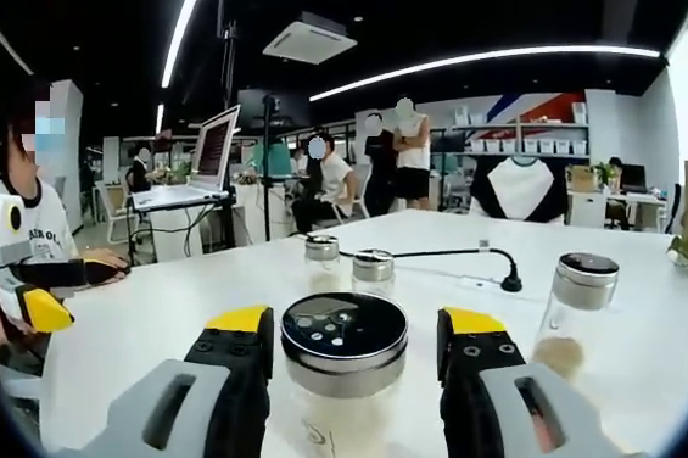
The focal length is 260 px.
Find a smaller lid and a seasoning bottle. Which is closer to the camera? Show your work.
Smaller lid: pixel (322, 246), depth ≈ 32.0 cm
Seasoning bottle: pixel (373, 264), depth ≈ 26.0 cm
Compare the depths: 26.0 < 32.0
Closer to the camera: seasoning bottle
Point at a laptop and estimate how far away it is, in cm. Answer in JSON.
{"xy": [213, 146], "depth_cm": 69.3}
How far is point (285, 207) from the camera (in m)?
2.371
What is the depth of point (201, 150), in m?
0.775
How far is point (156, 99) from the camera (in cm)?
371.6
